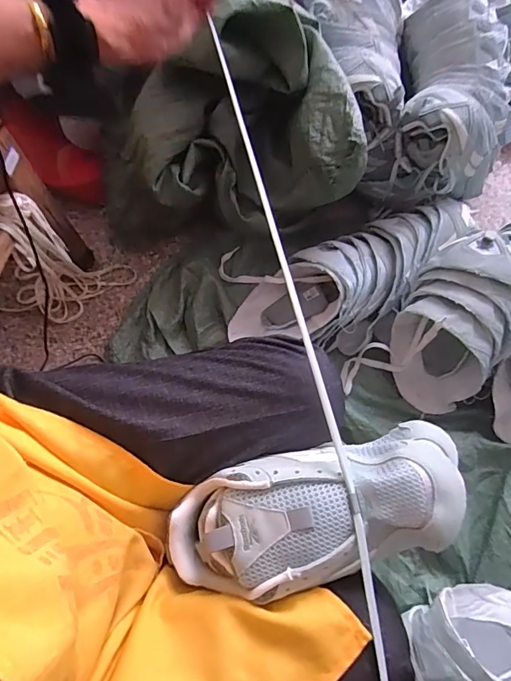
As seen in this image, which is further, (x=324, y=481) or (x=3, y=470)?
(x=324, y=481)

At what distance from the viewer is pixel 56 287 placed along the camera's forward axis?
0.905 m

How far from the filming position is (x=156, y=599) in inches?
14.02

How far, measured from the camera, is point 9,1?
349 mm

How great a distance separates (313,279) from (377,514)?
0.547 meters

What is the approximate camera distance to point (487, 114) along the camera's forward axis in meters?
0.720

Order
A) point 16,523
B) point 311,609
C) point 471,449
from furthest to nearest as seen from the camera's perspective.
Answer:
point 471,449
point 311,609
point 16,523

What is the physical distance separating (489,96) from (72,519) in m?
0.832

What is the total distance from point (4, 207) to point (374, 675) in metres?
0.709

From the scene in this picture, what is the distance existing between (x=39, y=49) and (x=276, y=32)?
0.447 m

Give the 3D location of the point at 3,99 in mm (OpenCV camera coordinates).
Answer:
(-486, -465, 903)

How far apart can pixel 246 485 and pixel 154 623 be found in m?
0.124

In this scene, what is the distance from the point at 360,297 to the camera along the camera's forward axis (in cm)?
77.2

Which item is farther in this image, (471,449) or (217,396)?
(471,449)

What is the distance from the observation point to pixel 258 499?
35.0 centimetres

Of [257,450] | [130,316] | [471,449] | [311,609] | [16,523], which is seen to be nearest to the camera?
[16,523]

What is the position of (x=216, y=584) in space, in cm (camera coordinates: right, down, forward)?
(-3.2, 20.2, 36.8)

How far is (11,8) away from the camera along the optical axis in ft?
1.145

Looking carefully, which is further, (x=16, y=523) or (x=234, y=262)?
(x=234, y=262)

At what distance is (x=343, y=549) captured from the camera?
0.338 meters

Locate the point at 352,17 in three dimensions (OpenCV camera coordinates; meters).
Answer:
(0.175, -0.581, 0.817)

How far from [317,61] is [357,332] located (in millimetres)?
460

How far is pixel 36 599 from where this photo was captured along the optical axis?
8.52 inches
